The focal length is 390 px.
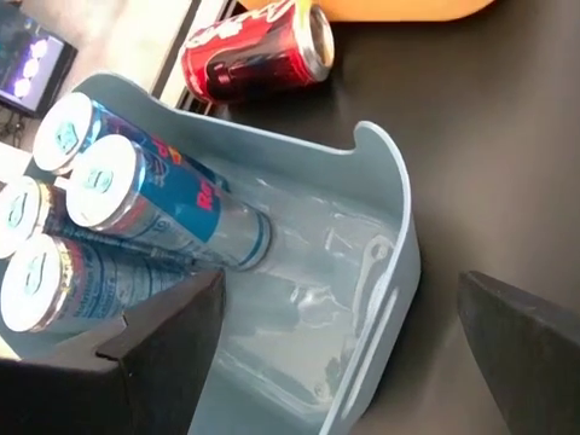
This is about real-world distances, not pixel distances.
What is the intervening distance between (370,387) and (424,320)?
0.199 feet

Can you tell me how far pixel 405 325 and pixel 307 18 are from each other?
22.9cm

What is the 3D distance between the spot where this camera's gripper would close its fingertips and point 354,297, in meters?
0.166

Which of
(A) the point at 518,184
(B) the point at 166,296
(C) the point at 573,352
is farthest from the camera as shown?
(A) the point at 518,184

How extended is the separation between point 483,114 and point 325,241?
141 millimetres

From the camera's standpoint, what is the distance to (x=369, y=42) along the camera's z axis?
32.6 centimetres

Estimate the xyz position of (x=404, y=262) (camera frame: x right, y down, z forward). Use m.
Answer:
(0.048, 0.019, 0.162)

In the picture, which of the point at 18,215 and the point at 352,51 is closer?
the point at 18,215

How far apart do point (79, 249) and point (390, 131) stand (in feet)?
0.735

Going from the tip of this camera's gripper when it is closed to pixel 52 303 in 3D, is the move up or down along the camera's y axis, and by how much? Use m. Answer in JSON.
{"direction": "down", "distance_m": 0.025}

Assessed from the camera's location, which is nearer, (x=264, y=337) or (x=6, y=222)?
(x=6, y=222)

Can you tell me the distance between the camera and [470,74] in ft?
0.905

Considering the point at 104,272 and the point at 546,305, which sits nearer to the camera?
the point at 546,305

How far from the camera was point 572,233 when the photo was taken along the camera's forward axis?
219mm

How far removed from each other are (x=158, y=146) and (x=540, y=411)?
26.5cm

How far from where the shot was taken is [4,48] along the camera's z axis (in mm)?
2157

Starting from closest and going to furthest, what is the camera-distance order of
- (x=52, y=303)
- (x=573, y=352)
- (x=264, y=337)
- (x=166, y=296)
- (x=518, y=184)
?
(x=573, y=352) → (x=166, y=296) → (x=52, y=303) → (x=518, y=184) → (x=264, y=337)

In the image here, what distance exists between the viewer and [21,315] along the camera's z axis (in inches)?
8.41

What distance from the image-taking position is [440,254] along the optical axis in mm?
253

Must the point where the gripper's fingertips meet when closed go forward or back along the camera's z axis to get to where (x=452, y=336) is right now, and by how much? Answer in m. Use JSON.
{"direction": "forward", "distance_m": 0.127}

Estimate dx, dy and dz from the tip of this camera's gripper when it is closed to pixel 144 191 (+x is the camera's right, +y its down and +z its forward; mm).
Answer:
(-92, -34, 102)

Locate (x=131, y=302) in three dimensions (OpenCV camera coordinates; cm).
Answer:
(-9.7, 5.2, 24.3)

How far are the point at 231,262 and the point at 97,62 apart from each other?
94.62 inches

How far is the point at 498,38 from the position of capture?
0.272 metres

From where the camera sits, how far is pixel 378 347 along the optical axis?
0.186m

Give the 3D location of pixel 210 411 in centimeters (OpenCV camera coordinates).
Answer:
(-5.1, 12.6, 25.5)

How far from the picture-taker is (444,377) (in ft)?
0.761
